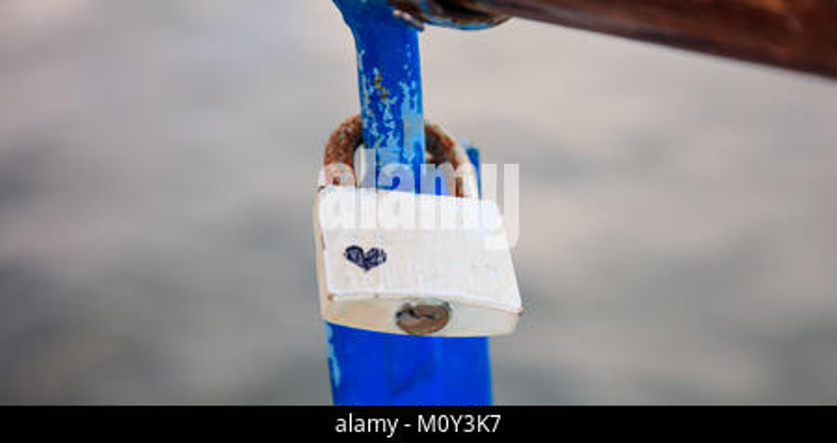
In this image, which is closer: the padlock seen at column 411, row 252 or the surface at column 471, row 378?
the padlock seen at column 411, row 252
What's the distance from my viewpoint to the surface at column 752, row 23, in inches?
6.4 in
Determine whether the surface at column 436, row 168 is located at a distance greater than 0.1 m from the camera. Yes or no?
yes
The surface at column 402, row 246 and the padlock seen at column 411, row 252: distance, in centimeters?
0.2 cm
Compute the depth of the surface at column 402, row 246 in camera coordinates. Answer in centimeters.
25.4 cm
